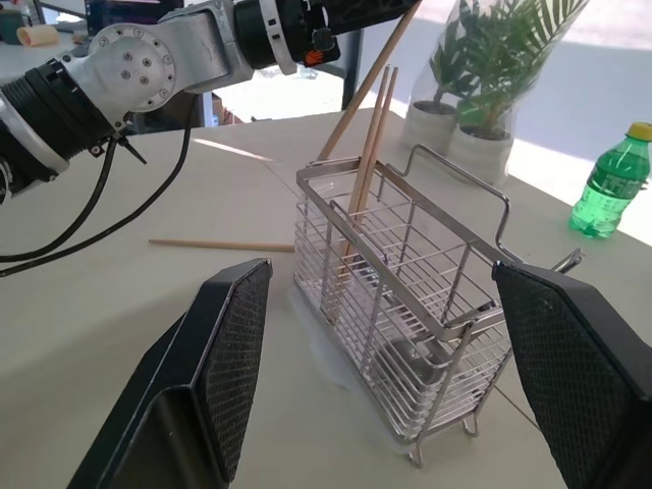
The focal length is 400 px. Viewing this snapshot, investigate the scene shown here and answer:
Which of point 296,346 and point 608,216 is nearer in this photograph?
point 296,346

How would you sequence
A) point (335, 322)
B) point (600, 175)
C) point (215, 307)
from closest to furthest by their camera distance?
point (215, 307), point (335, 322), point (600, 175)

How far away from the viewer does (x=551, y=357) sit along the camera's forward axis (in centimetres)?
7.5

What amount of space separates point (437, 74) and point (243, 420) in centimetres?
73.2

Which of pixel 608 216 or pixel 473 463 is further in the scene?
pixel 608 216

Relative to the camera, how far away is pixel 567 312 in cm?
7.0

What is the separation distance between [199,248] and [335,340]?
208mm

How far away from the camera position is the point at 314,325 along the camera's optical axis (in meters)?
0.392

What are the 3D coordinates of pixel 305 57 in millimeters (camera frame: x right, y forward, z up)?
(-11, 283, 132)

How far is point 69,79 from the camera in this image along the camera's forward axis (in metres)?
0.251

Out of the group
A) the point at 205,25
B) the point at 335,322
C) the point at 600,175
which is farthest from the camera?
the point at 600,175

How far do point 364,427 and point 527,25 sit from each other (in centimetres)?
60.4

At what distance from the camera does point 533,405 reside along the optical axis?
0.082 m

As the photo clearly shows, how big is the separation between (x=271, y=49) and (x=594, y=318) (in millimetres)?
272

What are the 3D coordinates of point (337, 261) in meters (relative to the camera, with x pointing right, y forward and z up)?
(0.014, 0.339, -0.014)

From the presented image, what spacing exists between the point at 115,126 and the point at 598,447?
0.305 meters

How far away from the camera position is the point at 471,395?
0.303 metres

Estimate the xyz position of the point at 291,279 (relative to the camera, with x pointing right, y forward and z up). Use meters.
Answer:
(-0.032, 0.446, -0.039)

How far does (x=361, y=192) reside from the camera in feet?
1.209

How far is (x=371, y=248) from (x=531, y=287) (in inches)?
7.29

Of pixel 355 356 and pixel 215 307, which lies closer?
pixel 215 307

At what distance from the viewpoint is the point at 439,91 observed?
2.287ft

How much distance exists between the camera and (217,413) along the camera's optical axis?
6.4cm
